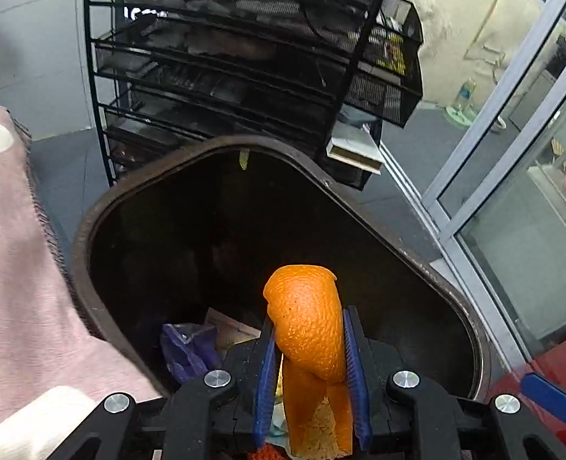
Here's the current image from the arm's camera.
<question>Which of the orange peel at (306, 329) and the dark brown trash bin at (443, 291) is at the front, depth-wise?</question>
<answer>The orange peel</answer>
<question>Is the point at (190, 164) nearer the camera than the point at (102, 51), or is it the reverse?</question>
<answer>The point at (190, 164)</answer>
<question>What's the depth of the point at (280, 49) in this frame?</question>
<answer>46.3cm</answer>
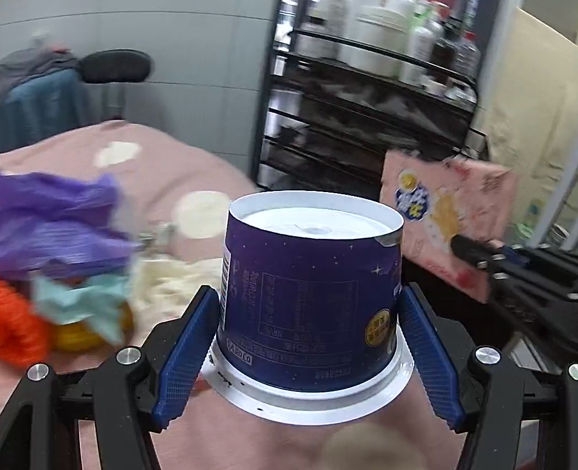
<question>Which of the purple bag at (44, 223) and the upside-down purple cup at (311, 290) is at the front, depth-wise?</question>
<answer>The upside-down purple cup</answer>
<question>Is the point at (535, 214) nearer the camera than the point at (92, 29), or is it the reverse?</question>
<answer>The point at (92, 29)</answer>
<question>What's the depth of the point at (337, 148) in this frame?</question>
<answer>81.0cm</answer>
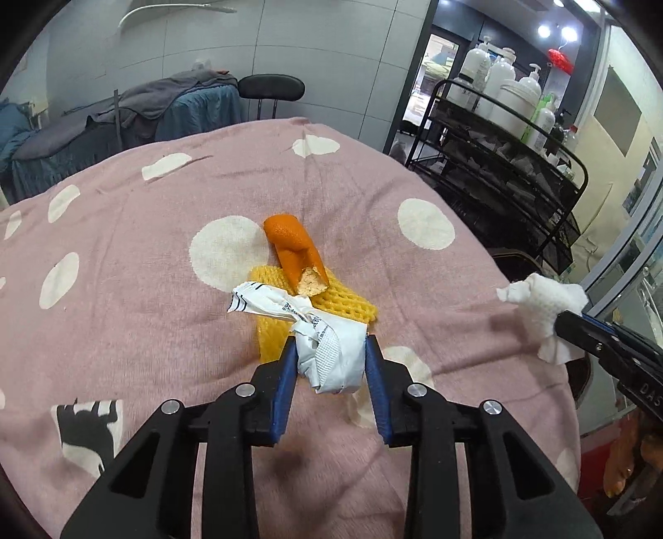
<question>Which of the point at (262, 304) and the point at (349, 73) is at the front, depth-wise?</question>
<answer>The point at (262, 304)</answer>
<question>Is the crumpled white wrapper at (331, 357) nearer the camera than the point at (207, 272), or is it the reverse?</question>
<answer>The crumpled white wrapper at (331, 357)</answer>
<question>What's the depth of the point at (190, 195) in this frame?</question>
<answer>21.8cm</answer>
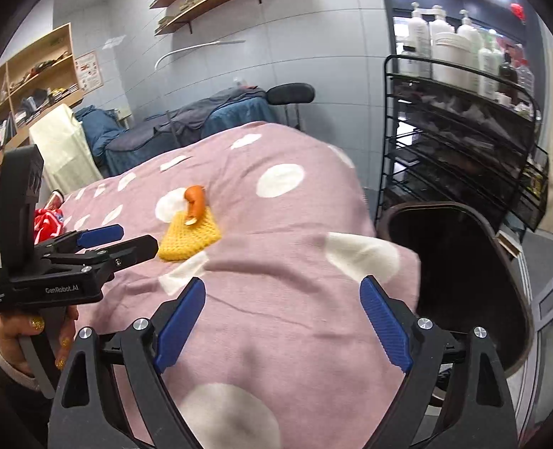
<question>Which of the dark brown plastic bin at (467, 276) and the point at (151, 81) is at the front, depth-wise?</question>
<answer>The dark brown plastic bin at (467, 276)</answer>
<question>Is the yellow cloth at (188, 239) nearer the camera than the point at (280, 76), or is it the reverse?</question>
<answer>The yellow cloth at (188, 239)</answer>
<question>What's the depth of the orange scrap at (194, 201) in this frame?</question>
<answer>31.6cm</answer>
